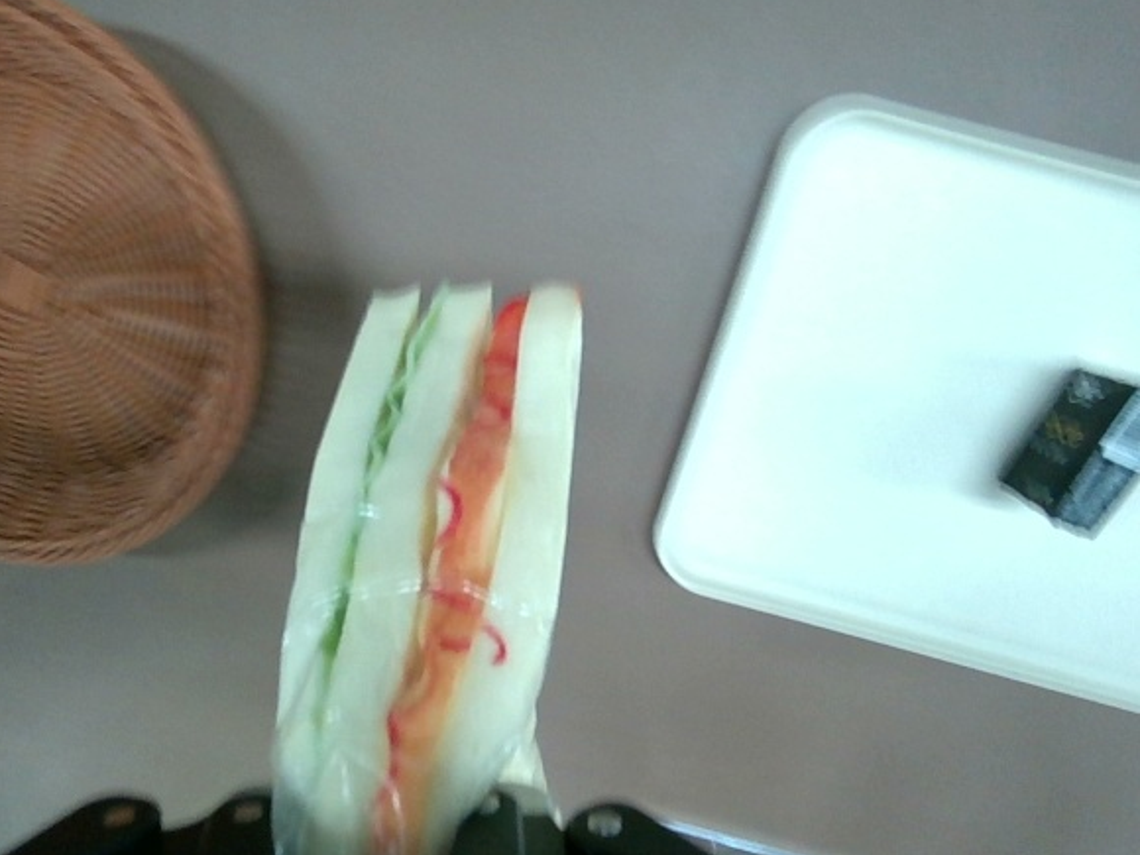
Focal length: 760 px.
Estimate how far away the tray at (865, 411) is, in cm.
40.2
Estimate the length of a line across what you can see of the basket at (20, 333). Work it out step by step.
Physical size ≈ 27.0 cm
Edge pixels: (73, 12), (73, 559)
Size in the image = 559 - 12 = 547 px
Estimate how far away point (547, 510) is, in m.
0.146
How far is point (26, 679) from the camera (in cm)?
51.1
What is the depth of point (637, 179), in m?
0.387
